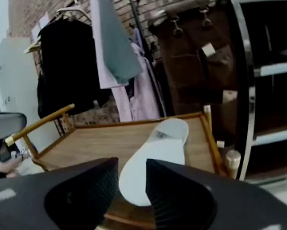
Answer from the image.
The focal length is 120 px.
The distance from the camera to pixel 100,115 is 121.7 centimetres.
In camera coordinates, pixel 48,0 has a depth of 77.5 centimetres.
The distance between the lens and pixel 158,18 is 35.6 centimetres.
In the real scene, pixel 158,18 and pixel 232,43 are separated by 28.0 centimetres, point to point.
Looking through the camera, pixel 102,153 is about 36.6 centimetres away.
Of pixel 49,157 and pixel 232,43, the one with the larger depth is pixel 49,157.
